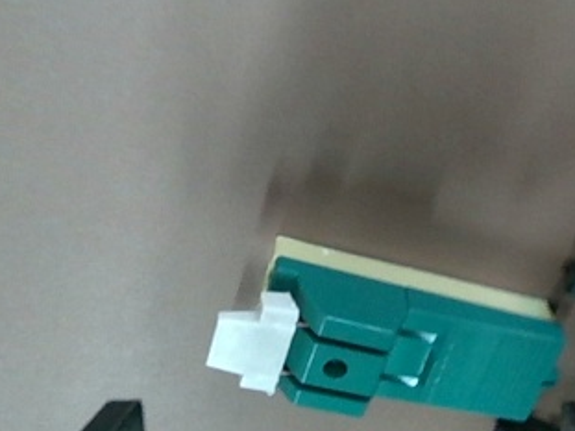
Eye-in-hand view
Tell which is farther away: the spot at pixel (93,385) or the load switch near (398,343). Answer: The spot at pixel (93,385)
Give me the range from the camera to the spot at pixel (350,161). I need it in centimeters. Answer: Approximately 27.4 cm
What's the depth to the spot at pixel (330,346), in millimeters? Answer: Approximately 257 mm
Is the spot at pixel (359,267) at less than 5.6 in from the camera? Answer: No
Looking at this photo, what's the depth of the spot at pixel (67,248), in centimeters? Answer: Approximately 29.5 cm
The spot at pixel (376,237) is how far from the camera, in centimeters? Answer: Approximately 28.8 cm
